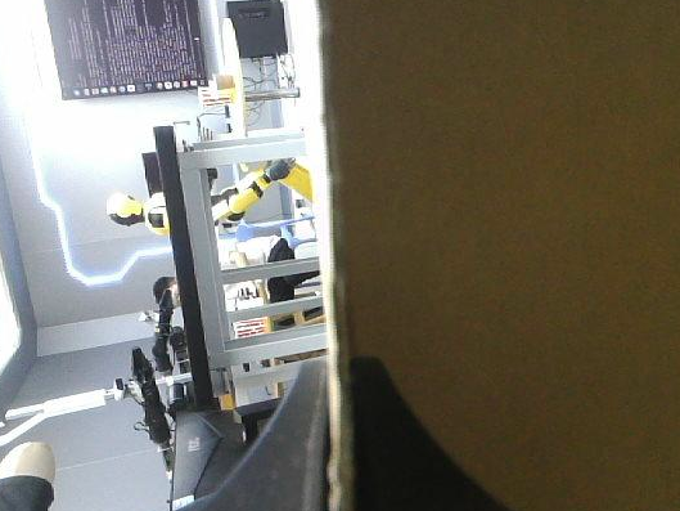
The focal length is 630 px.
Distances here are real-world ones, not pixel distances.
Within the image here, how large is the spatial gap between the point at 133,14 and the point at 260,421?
425.6cm

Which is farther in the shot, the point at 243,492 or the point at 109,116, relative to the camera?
the point at 109,116

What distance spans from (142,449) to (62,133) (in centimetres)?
248.9

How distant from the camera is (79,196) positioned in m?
5.12

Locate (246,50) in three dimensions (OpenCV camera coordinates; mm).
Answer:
(-557, -1217, 3753)

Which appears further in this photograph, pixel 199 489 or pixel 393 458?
pixel 199 489

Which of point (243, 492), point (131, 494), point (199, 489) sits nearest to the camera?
point (243, 492)

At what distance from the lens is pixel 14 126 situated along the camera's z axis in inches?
192.31

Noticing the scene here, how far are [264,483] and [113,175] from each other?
540.6cm

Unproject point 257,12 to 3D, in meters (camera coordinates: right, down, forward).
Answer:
(-0.482, -1.427, 3.703)

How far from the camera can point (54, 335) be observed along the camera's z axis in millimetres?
5402

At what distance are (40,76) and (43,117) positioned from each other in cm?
30.8

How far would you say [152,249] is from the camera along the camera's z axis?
5.35 metres

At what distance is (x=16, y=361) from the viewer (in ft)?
16.71

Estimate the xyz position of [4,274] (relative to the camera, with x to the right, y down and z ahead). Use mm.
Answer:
(-2635, 150, 5024)

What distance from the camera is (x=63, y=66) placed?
4.82m

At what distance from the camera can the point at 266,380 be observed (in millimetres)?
1725

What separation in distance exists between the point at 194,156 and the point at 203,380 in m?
0.58

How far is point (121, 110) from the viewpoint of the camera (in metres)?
4.99

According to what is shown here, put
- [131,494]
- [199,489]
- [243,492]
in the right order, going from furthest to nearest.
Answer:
[131,494]
[199,489]
[243,492]

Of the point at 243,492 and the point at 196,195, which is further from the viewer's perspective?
the point at 196,195

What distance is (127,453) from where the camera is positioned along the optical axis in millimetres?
4375

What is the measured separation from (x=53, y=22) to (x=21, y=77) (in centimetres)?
48.6
